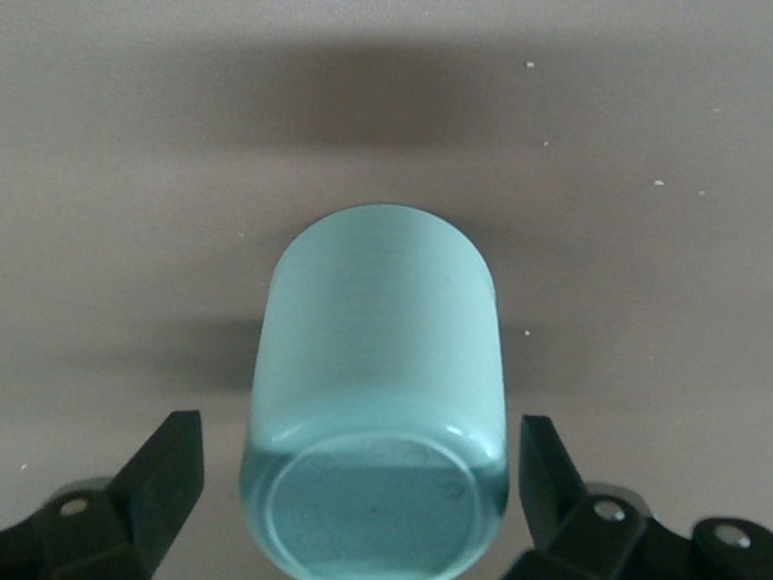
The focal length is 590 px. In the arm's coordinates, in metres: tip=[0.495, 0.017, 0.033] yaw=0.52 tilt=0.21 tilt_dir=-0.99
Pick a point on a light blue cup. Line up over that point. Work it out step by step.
Light blue cup: pixel (375, 479)
Spot straight below the gripper: (366, 433)
Error right in the image: about 0.004 m
Error up in the image: about 0.027 m (measured in the arm's xy plane; from this camera angle, the point appears below the landing spot)
Image right, in the arm's axes = (cos(yaw), sin(yaw)) = (cos(0.52), sin(0.52)) = (0.868, 0.497)
Image up, in the arm's axes = (-sin(yaw), cos(yaw)) = (-0.497, 0.868)
Move = error right * image right + error up * image up = 0.004 * (0.868, 0.497) + 0.027 * (-0.497, 0.868) = (-0.010, 0.025) m
Goal = tip + move = (0.495, 0.017) + (-0.010, 0.025) = (0.485, 0.042) m
Length of the move = sqrt((-0.010)^2 + 0.025^2) = 0.027 m
Lined up before moving (within 0.02 m)? 0.027 >= 0.02, so no
